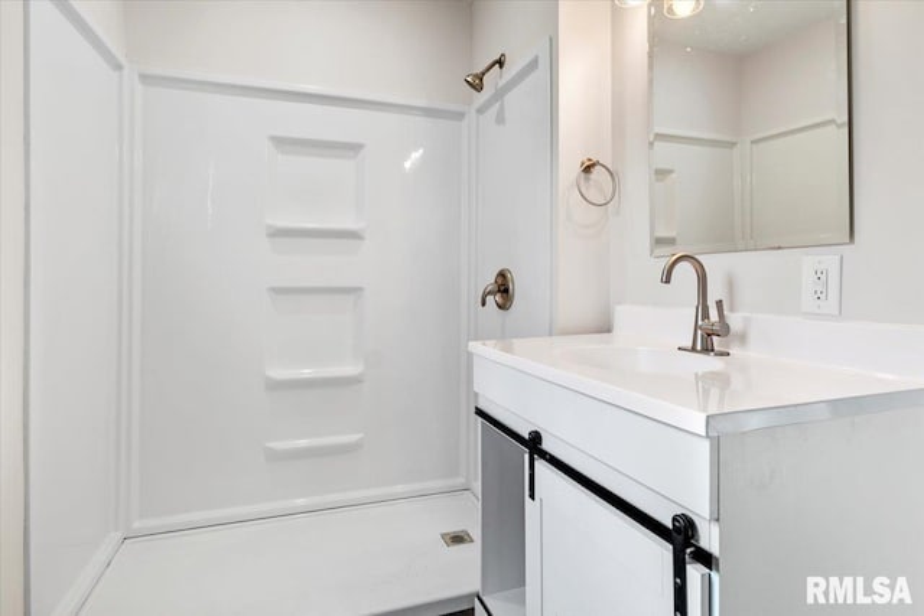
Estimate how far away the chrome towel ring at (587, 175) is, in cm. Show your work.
Endpoints: (596, 158), (596, 207)
Real size ~ 14.2 cm
Apparent size = 207 - 158 = 49 px
Focal length ~ 490 px
Depth = focal length * real size / apparent size = 490 * 14.2 / 49 = 142.0 cm
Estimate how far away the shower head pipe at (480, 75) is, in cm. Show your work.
Endpoints: (464, 82), (506, 56)
Real size ~ 17.4 cm
Apparent size = sqrt((506 - 464)**2 + (82 - 56)**2) = 49 px
Depth = focal length * real size / apparent size = 490 * 17.4 / 49 = 174.0 cm
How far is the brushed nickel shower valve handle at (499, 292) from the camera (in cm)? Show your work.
Endpoints: (503, 267), (503, 311)
Real size ~ 15.4 cm
Apparent size = 311 - 267 = 44 px
Depth = focal length * real size / apparent size = 490 * 15.4 / 44 = 171.5 cm
